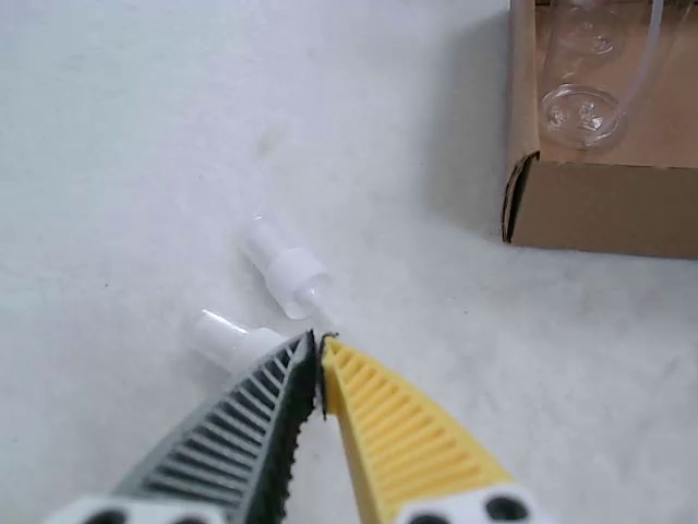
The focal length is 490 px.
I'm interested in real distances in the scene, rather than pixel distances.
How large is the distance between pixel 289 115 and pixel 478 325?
5.77 inches

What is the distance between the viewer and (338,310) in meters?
0.19

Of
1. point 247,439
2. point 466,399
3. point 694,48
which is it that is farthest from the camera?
point 694,48

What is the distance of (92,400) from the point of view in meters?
0.19

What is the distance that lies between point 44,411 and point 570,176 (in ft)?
0.69

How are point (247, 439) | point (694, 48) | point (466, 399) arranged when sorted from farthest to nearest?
point (694, 48) → point (466, 399) → point (247, 439)

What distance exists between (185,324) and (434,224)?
111 millimetres

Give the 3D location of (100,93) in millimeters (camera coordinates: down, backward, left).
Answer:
(-98, -288, 146)

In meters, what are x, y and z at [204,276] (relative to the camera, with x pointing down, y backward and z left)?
(0.006, -0.212, 0.063)

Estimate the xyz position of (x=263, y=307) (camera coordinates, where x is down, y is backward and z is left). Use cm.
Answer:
(1.8, -20.0, 3.6)

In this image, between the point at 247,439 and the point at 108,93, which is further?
the point at 108,93

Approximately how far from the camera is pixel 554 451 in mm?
158

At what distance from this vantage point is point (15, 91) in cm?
30.3

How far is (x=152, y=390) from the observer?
18.9cm

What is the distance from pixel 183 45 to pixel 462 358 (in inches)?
9.89

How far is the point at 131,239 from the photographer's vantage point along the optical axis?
0.749 feet

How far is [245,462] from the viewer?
0.281 ft

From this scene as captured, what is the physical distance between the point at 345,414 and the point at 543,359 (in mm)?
97

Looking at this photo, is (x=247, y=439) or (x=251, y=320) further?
(x=251, y=320)

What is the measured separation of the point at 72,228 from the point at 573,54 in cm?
25.8

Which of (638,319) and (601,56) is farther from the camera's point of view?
(601,56)

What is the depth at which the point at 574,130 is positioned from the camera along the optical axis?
0.22 metres

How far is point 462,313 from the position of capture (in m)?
0.19
